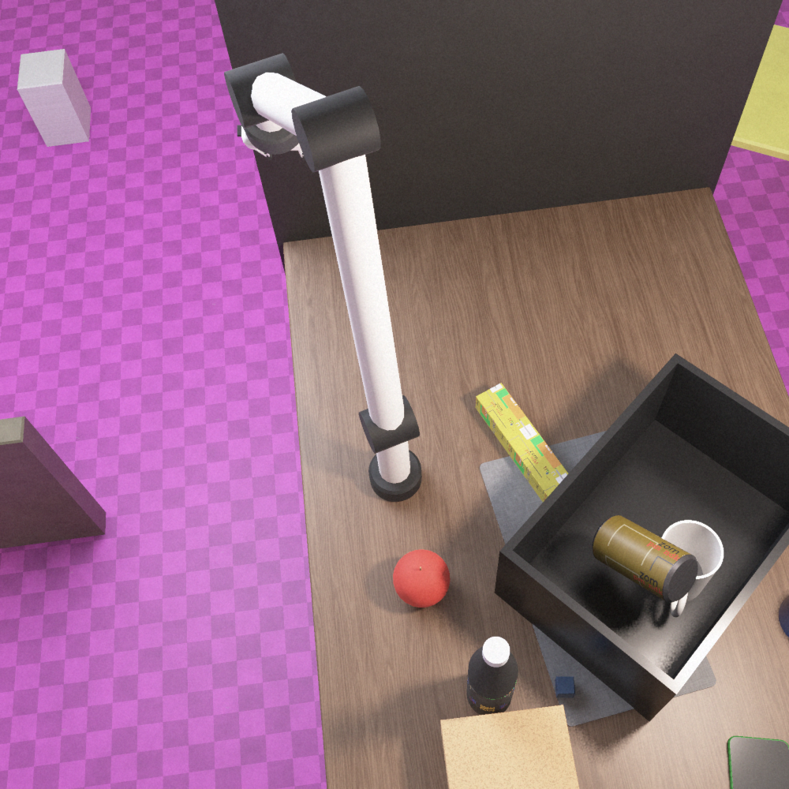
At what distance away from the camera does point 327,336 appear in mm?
1547

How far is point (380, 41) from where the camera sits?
130.0 centimetres

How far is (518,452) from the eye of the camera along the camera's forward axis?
1.382 meters

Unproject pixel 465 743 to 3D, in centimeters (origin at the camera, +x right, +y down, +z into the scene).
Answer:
(8.7, 42.8, 116.0)

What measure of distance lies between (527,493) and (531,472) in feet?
0.137

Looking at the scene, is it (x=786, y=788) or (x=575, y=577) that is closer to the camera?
(x=786, y=788)

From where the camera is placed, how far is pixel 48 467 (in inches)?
78.17

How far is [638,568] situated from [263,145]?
2.234 feet

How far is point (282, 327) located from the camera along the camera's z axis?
2.580 metres

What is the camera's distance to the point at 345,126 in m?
0.833

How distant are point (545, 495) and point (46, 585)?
1.415 m

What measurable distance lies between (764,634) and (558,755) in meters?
0.346

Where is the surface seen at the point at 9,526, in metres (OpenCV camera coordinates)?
(-0.895, 0.308, 2.201)

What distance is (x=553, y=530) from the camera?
4.348 feet

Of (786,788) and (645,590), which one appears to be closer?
(786,788)

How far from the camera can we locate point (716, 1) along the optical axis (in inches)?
51.59

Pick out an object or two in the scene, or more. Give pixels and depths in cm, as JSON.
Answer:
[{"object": "bottle", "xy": [491, 677], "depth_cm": 109.8}, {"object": "can", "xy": [645, 558], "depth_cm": 117.1}]

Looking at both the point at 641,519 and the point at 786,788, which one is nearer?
the point at 786,788
